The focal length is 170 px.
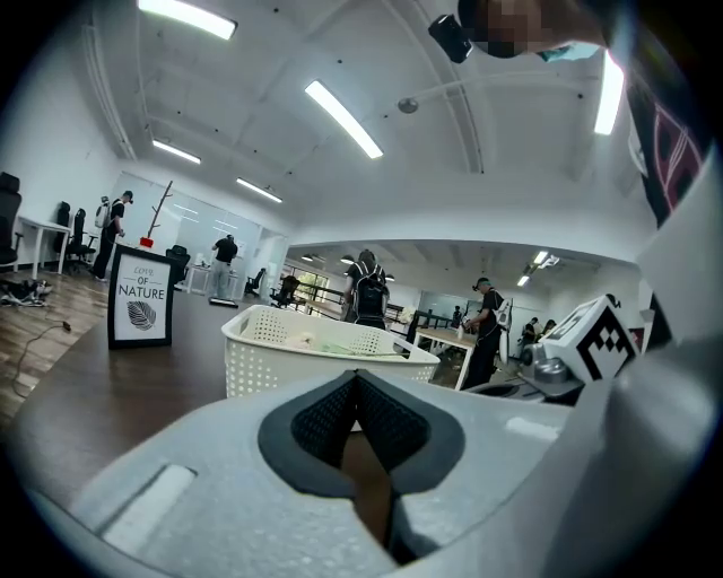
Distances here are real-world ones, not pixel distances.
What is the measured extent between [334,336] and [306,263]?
508.5 cm

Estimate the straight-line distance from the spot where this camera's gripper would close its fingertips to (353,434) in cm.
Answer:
22.8

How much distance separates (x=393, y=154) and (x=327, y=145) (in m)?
1.315

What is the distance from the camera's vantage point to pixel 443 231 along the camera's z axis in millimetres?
2537

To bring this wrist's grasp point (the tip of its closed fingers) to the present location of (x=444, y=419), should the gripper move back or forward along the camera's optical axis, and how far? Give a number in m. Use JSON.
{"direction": "back", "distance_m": 0.061}

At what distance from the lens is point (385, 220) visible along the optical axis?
3241mm

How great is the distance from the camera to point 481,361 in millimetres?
1685

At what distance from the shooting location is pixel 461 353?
372.2 centimetres

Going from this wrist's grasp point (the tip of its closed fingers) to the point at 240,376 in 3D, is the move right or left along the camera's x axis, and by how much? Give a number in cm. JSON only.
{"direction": "left", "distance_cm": 15.1}

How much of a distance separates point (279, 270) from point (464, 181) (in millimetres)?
5148

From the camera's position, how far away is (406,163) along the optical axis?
2.721 m

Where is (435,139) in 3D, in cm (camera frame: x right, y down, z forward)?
(123.2, -231.8, 205.3)

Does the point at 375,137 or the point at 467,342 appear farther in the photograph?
the point at 375,137

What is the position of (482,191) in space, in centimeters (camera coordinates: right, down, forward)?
(202.6, -153.7, 217.8)

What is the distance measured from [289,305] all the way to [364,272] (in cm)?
313.4

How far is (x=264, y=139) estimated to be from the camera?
8.928 feet

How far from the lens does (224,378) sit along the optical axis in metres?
0.264

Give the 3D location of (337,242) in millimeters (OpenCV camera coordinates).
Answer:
(-476, -1072, 4025)

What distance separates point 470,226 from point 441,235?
0.483m

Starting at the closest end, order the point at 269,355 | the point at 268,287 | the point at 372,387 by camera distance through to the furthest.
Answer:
the point at 372,387
the point at 269,355
the point at 268,287

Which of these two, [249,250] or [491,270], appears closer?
[491,270]

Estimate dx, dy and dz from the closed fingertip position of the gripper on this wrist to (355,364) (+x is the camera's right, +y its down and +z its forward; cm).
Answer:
(-1.0, 5.3, 11.2)

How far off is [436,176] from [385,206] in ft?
3.727

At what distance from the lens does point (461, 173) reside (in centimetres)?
240.1

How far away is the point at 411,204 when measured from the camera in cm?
293.6

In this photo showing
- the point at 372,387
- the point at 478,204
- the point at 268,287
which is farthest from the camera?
the point at 268,287

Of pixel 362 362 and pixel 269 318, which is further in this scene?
pixel 269 318
